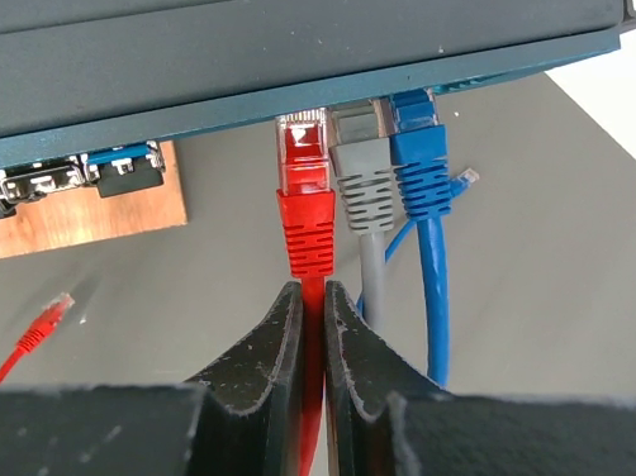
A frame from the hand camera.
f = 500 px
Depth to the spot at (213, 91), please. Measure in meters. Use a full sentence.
Relative to the camera, the spot at (213, 91) sits at a depth of 0.09 meters.

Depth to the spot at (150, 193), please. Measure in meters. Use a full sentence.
Relative to the camera, the spot at (150, 193) sits at a depth of 0.37 meters.

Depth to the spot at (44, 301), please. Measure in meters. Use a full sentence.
Relative to the camera, the spot at (44, 301) sits at a depth of 0.36 meters.

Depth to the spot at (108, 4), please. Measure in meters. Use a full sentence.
Relative to the camera, the spot at (108, 4) sits at a depth of 0.08 meters.

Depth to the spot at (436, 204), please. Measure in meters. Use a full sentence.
Relative to the camera, the spot at (436, 204) sits at a depth of 0.12 meters.

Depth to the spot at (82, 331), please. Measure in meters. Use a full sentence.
Relative to the camera, the spot at (82, 331) sits at a depth of 0.37 meters.

